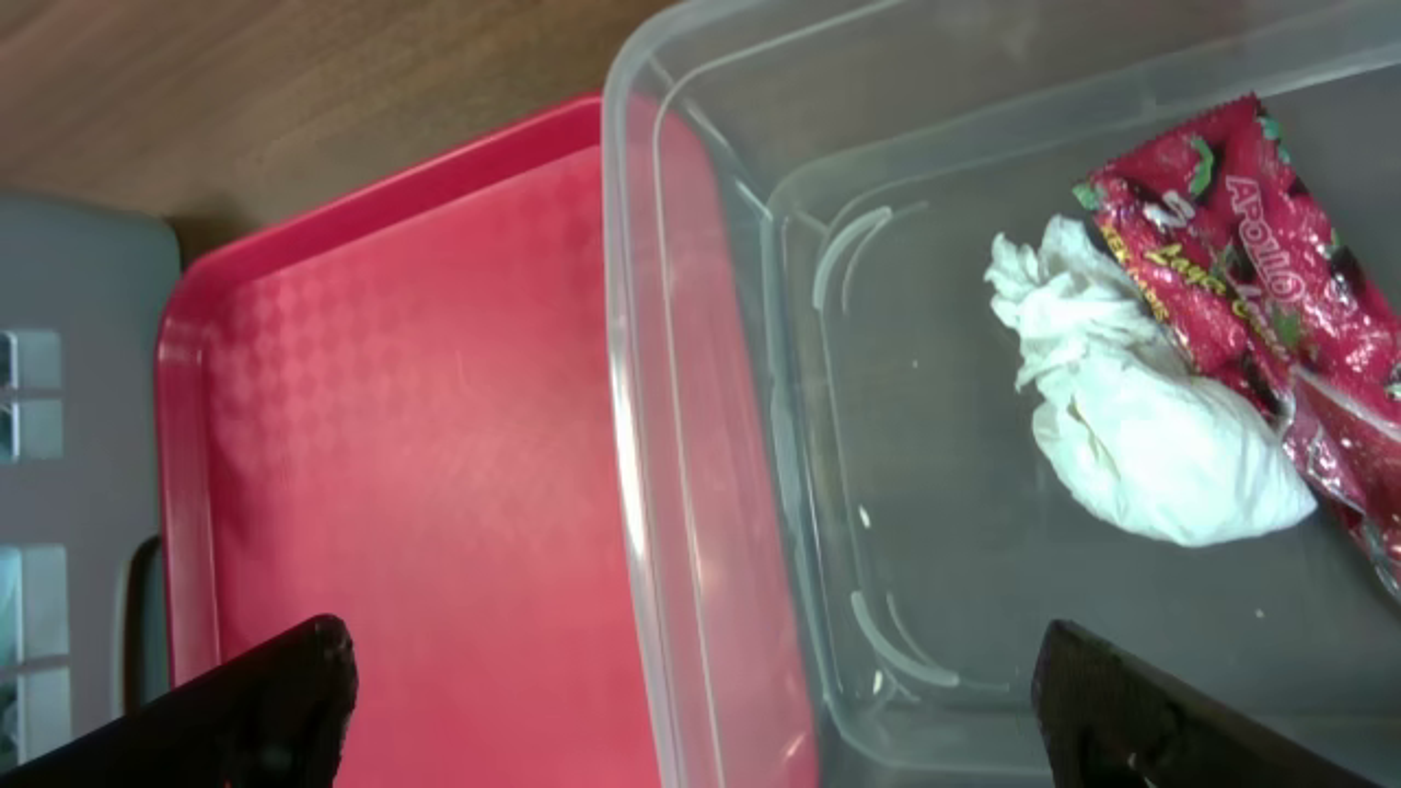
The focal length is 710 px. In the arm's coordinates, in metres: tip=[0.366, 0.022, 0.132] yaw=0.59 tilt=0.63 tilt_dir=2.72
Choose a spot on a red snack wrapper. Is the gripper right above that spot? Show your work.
Red snack wrapper: at (1277, 316)
Where the gripper would land: (852, 543)
Error right in the image: about 0.107 m
Error up in the image: about 0.062 m
Image right, in the arm's axes = (cos(yaw), sin(yaw)) = (cos(0.59), sin(0.59)) = (0.831, 0.556)
Image up, in the arm's axes = (-sin(yaw), cos(yaw)) = (-0.556, 0.831)
Move = error right * image right + error up * image up = 0.107 * (0.831, 0.556) + 0.062 * (-0.556, 0.831) = (0.054, 0.111) m
Target = tip + move = (0.366, 0.022) + (0.054, 0.111) = (0.420, 0.133) m
Length of the move = sqrt(0.054^2 + 0.111^2) = 0.123 m
Lined up (within 0.02 m)? 0.123 >= 0.02, so no
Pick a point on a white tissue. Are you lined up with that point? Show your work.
White tissue: at (1161, 447)
Where the gripper would land: (852, 543)
Error right in the image: about 0.076 m
Error up in the image: about 0.029 m
Image right, in the arm's axes = (cos(yaw), sin(yaw)) = (cos(0.59), sin(0.59)) = (0.831, 0.556)
Image up, in the arm's axes = (-sin(yaw), cos(yaw)) = (-0.556, 0.831)
Move = error right * image right + error up * image up = 0.076 * (0.831, 0.556) + 0.029 * (-0.556, 0.831) = (0.047, 0.066) m
Target = tip + move = (0.366, 0.022) + (0.047, 0.066) = (0.413, 0.088) m
Length of the move = sqrt(0.047^2 + 0.066^2) = 0.081 m
Lined up (within 0.02 m)? 0.081 >= 0.02, so no
